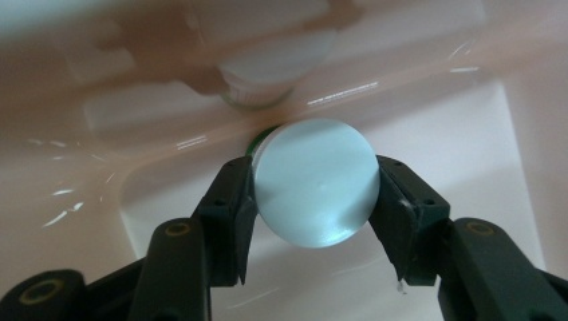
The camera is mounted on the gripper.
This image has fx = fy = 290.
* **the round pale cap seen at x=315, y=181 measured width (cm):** 3.8
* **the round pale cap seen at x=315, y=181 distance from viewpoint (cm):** 8.6
